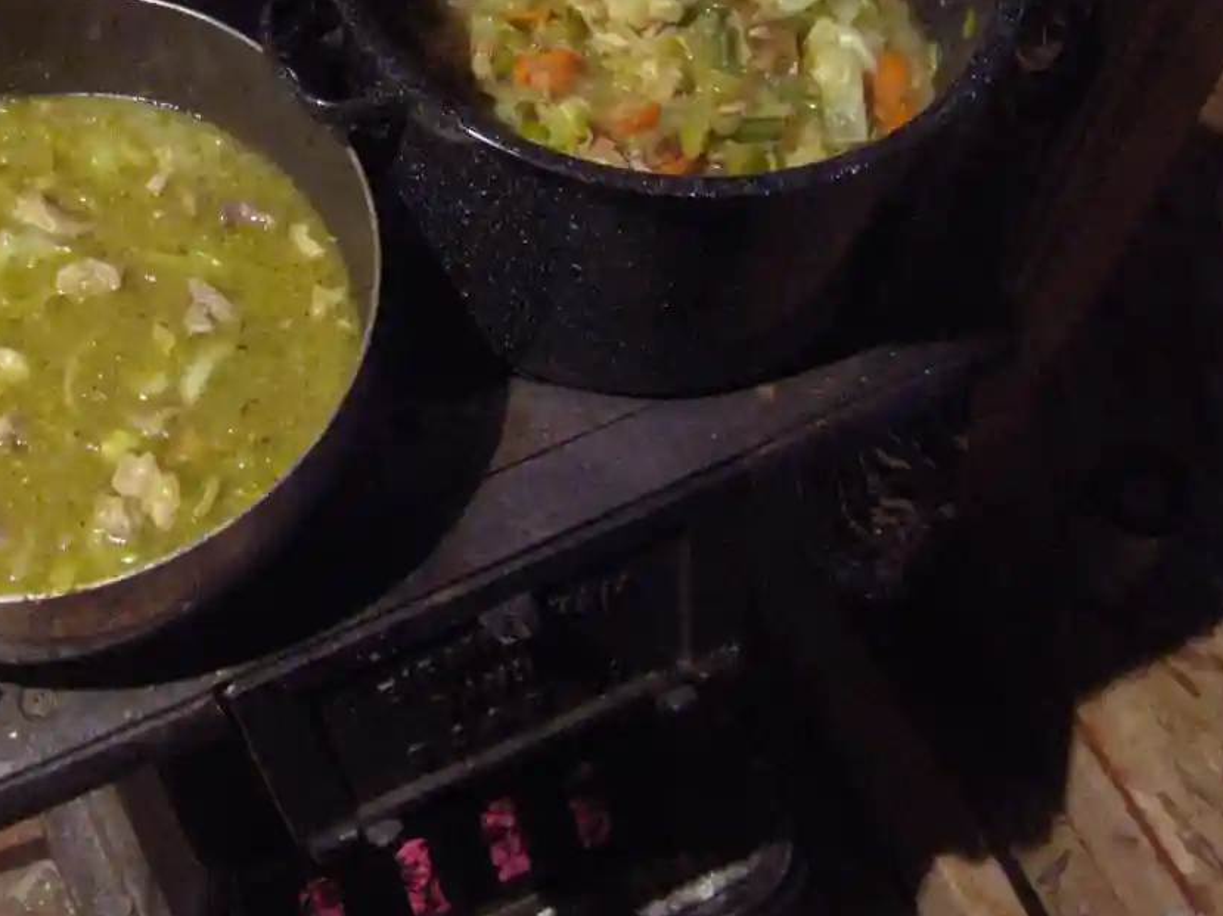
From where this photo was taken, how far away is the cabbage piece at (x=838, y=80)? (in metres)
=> 1.064 meters
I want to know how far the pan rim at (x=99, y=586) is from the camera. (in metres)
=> 0.959 meters
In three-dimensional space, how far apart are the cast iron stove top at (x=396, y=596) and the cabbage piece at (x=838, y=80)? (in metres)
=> 0.273 meters
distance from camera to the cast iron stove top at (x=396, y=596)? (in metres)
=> 1.071 meters
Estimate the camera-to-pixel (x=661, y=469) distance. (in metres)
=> 1.085 meters
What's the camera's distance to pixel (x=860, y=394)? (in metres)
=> 1.099 meters
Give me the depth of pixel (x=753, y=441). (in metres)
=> 1.088 meters
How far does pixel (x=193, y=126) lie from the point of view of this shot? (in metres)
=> 1.143 meters
